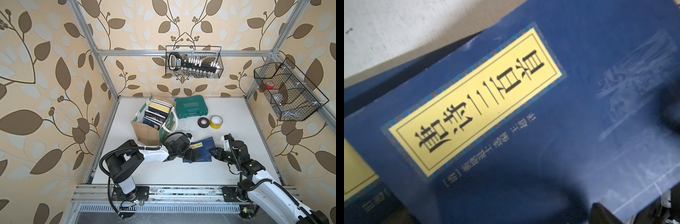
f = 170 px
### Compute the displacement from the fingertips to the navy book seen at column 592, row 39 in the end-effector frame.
right 0.054 meters, then up 0.078 meters, then forward 0.052 meters

